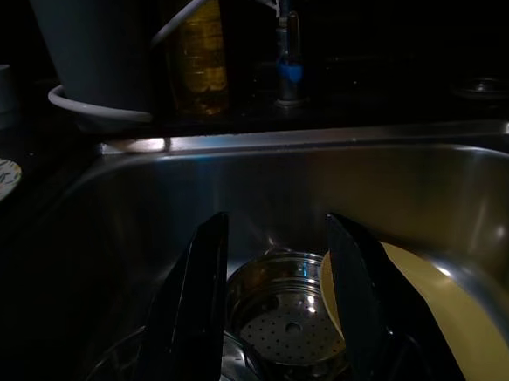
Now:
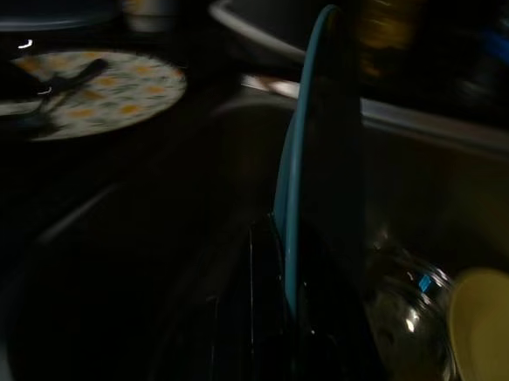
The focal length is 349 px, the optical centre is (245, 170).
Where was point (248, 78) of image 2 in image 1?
[103, 147]
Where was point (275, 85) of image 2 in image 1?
[129, 146]
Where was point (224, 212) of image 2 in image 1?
[119, 274]
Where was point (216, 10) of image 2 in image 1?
[52, 98]
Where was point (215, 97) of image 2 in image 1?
[71, 173]
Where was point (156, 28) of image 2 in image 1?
[1, 125]
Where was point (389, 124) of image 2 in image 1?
[232, 150]
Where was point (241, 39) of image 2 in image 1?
[83, 116]
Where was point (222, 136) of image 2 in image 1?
[88, 206]
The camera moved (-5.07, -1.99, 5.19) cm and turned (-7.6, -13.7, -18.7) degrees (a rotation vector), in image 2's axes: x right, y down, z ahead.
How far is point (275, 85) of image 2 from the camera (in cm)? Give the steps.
In image 1: (129, 146)
Lens distortion: small
Without the rotation = (129, 146) rotated by (7.6, 13.7, 18.7) degrees = (234, 79)
Parallax in x = 234 - 275 = -41 px
Pixels from centre = 234 - 245 = -11 px
Depth = (focal length * move right - pixels from centre * move ahead) / parallax = (349 * (-5.07) - (-11) * 5.19) / (-41) = (-1769.43 - (-57.09)) / (-41) = -1712.34 / (-41) = 41.8 cm
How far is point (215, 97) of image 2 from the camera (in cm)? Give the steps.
In image 1: (71, 173)
Lens distortion: small
Without the rotation = (71, 173) rotated by (7.6, 13.7, 18.7) degrees = (177, 89)
Parallax in x = 177 - 215 = -38 px
Pixels from centre = 177 - 245 = -68 px
Depth = (focal length * move right - pixels from centre * move ahead) / parallax = (349 * (-5.07) - (-68) * 5.19) / (-38) = (-1769.43 - (-352.92)) / (-38) = -1416.51 / (-38) = 37.3 cm
